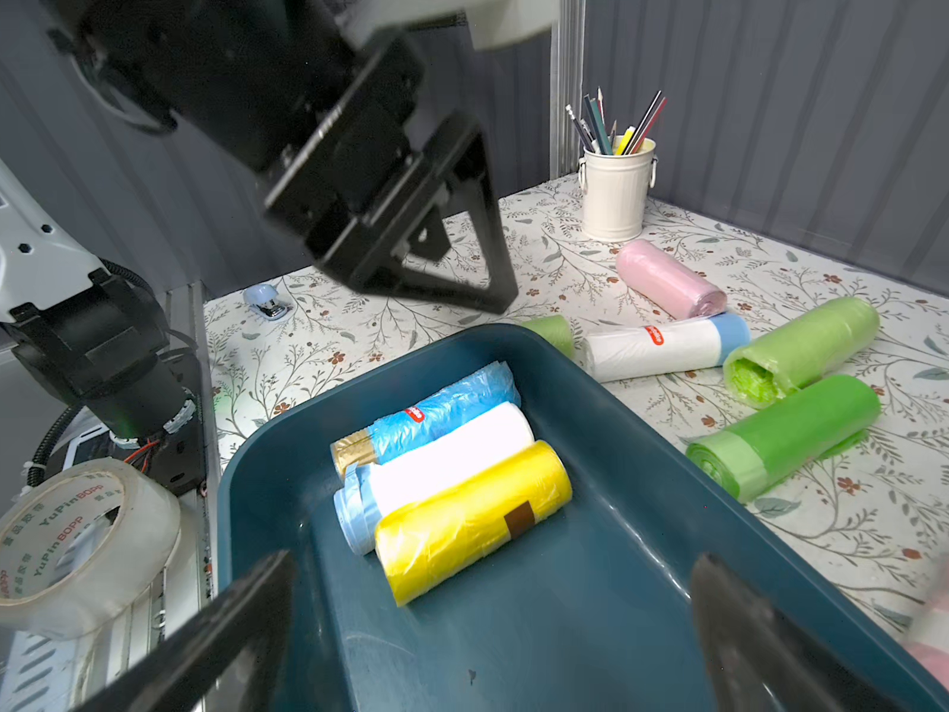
With only the camera's flash lighting them and equally reflective surfaces, which should I tell someone will look brighter, the white roll at (688, 345) or the yellow roll at (448, 530)?

The yellow roll

To centre the white roll at (688, 345) in a zoomed-in view, which direction should the view window pan, right or left?

Right

If depth is the z coordinate along the optical axis, pointing away from the lens, is the depth of the white roll at (688, 345) lower than that of the yellow roll at (448, 530)?

No

If I put my fingers on the left side of the yellow roll at (448, 530), from the camera's view, are they between the yellow roll at (448, 530) and the white roll at (688, 345)?

No

